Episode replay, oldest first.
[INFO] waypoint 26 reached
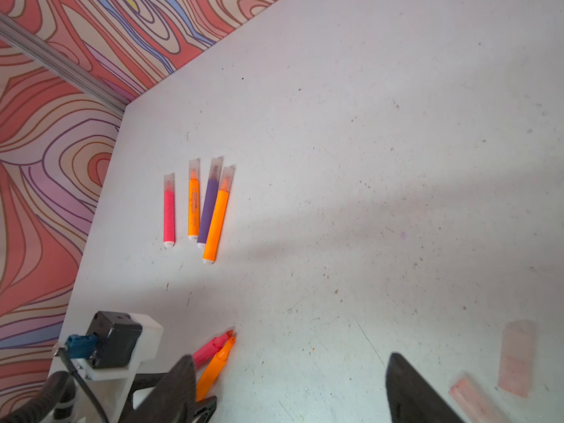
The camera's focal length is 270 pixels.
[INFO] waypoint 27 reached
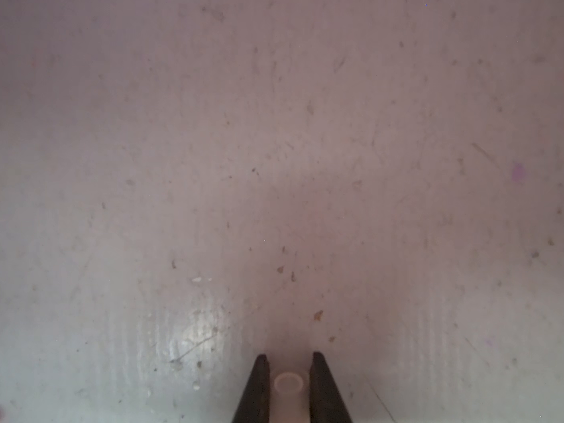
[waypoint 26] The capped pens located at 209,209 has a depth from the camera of 39 centimetres.
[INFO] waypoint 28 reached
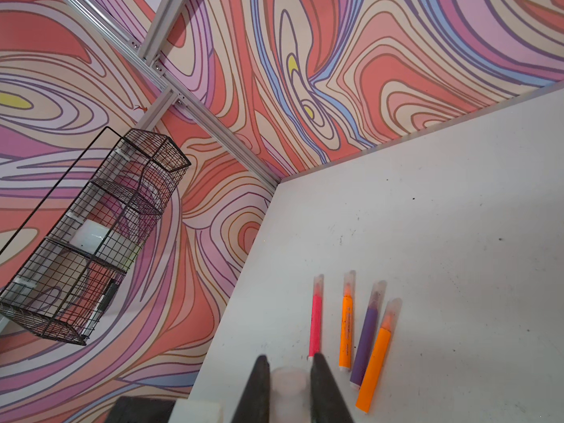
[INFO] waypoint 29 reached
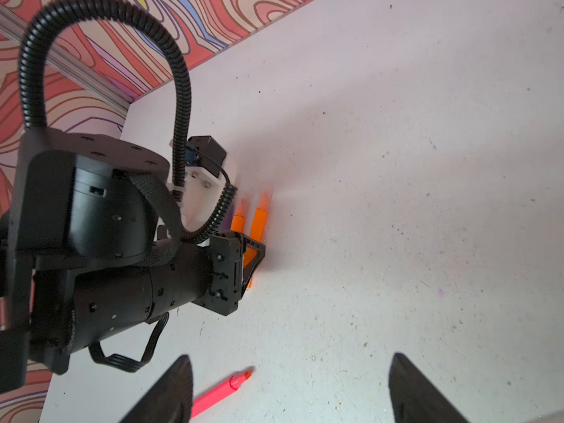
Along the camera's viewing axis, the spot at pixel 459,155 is 25 centimetres out.
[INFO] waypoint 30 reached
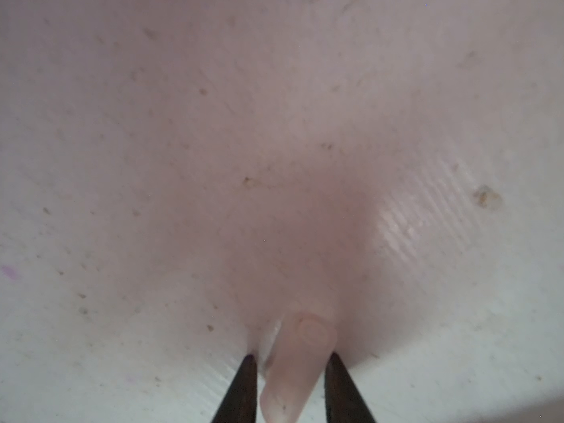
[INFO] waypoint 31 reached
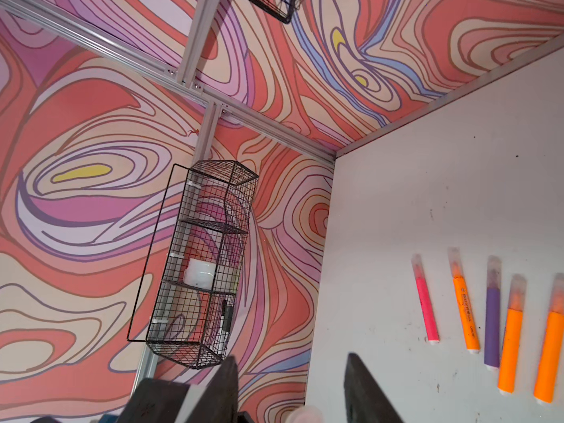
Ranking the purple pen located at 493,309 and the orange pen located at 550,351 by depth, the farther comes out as the purple pen.
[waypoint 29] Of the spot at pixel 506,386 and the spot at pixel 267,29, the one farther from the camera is the spot at pixel 267,29.
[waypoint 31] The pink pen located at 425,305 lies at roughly 44 centimetres from the camera.
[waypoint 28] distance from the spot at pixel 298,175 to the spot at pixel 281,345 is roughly 47 centimetres
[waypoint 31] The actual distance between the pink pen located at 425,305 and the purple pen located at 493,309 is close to 10 centimetres.
